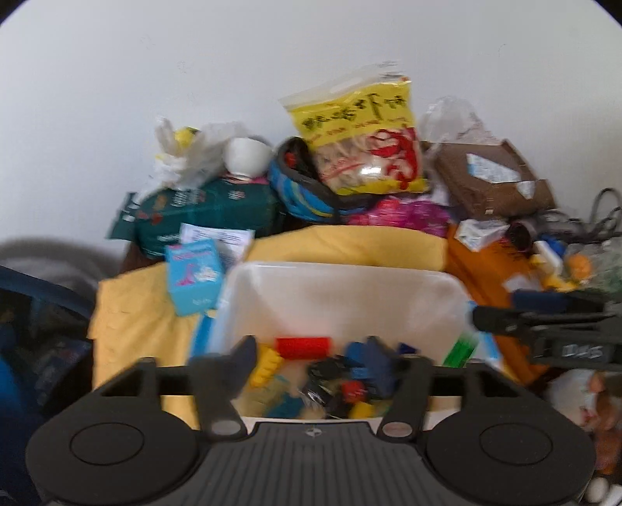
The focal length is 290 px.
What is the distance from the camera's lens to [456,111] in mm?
536

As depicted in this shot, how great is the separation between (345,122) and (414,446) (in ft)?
1.945

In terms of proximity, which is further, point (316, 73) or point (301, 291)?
point (316, 73)

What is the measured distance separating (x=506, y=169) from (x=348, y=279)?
480mm

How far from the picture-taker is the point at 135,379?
0.080 metres

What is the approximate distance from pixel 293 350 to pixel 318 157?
0.401 meters

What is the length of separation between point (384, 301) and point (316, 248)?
0.191 metres

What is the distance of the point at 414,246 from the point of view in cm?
47.9

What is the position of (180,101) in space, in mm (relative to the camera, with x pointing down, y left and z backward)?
(-372, 276, -491)

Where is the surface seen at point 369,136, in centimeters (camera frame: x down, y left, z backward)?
(-27.4, -11.5, -51.5)

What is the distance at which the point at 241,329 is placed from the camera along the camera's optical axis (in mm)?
305

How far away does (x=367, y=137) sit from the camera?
517 mm

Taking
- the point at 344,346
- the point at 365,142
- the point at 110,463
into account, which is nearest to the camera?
the point at 110,463

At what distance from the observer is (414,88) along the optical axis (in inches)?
20.56

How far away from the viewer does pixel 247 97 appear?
1.710 feet

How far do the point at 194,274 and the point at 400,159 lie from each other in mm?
424

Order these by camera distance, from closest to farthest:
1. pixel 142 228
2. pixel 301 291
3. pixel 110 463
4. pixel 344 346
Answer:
pixel 110 463 < pixel 301 291 < pixel 344 346 < pixel 142 228

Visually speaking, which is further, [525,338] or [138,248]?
[138,248]

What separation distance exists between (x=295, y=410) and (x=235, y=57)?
633 millimetres

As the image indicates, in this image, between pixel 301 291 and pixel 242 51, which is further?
pixel 242 51

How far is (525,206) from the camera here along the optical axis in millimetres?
453

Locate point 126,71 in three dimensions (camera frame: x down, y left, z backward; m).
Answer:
(-0.429, 0.385, -0.399)

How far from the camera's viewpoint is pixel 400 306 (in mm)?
362
